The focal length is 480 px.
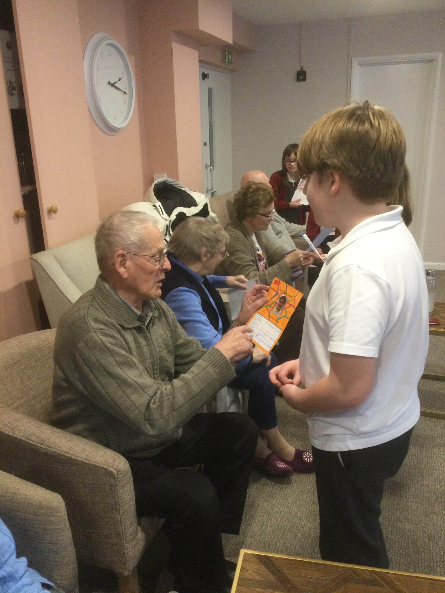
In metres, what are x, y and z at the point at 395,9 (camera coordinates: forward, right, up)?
(4.47, 1.63, 2.70)

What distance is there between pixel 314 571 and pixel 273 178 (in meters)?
3.64

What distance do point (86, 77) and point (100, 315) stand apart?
6.36 ft

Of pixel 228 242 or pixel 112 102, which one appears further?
pixel 112 102

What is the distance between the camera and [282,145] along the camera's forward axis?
5.30 meters

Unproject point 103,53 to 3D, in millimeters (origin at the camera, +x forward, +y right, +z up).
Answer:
(2820, -705, 1443)

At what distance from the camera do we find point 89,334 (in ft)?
4.01

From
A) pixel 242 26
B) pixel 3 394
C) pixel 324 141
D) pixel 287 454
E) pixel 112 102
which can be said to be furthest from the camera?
pixel 242 26

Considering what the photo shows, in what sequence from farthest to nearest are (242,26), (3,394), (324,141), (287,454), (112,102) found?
1. (242,26)
2. (112,102)
3. (287,454)
4. (3,394)
5. (324,141)

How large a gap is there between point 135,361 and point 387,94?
4.84 metres

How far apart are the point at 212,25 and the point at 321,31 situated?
2.00 m

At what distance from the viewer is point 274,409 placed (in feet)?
6.46

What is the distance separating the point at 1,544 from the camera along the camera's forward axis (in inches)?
35.1

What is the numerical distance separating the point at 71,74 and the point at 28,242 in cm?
80

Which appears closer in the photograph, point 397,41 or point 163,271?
point 163,271

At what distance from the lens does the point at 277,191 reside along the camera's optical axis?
4215mm

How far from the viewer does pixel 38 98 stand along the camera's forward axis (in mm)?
1979

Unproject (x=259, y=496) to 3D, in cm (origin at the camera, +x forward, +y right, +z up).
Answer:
(189, 15, -80)

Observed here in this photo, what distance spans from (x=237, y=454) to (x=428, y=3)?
14.9 ft

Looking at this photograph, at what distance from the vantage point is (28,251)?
82.6 inches

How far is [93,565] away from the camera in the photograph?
4.22 ft

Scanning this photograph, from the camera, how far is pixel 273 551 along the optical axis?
1.64 metres

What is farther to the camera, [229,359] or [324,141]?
[229,359]
